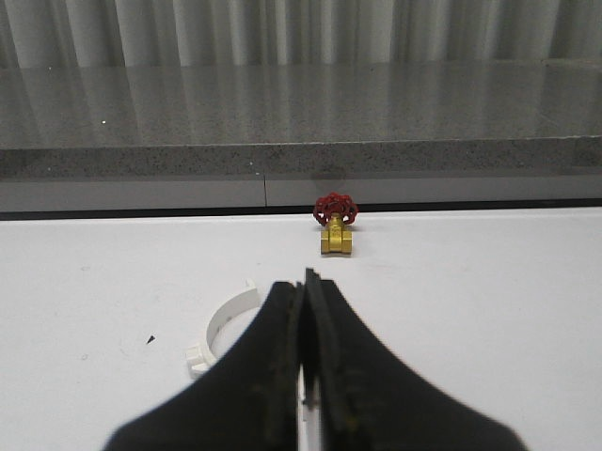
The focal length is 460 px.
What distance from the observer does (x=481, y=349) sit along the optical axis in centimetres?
36.7

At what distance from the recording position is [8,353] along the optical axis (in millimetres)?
381

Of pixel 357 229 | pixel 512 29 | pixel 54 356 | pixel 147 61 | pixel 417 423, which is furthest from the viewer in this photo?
pixel 147 61

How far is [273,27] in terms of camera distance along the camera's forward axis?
101.6 centimetres

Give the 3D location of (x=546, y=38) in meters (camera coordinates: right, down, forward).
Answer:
(0.533, -0.364, 1.015)

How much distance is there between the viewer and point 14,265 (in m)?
0.504

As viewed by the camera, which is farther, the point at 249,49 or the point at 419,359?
the point at 249,49

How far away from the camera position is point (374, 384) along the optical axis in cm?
7.2

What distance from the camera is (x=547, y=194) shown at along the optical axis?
1.939ft

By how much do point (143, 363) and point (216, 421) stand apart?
341mm

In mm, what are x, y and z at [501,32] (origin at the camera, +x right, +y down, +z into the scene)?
(438, -377, 1018)

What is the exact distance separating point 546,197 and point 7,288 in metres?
0.626

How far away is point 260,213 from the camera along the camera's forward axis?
2.000 ft

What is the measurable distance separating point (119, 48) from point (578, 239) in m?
1.036

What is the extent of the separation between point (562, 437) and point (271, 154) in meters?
0.392

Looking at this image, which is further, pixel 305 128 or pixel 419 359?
pixel 305 128

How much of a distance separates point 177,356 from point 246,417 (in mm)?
338

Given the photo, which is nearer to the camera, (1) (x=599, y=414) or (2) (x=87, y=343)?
(1) (x=599, y=414)

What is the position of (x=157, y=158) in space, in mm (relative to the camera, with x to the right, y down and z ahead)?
(-175, -56, 562)

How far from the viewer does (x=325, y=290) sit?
116 mm

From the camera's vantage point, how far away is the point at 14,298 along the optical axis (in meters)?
0.449

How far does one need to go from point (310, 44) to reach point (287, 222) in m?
0.598

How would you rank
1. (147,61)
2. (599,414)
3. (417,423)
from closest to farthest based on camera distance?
(417,423) < (599,414) < (147,61)
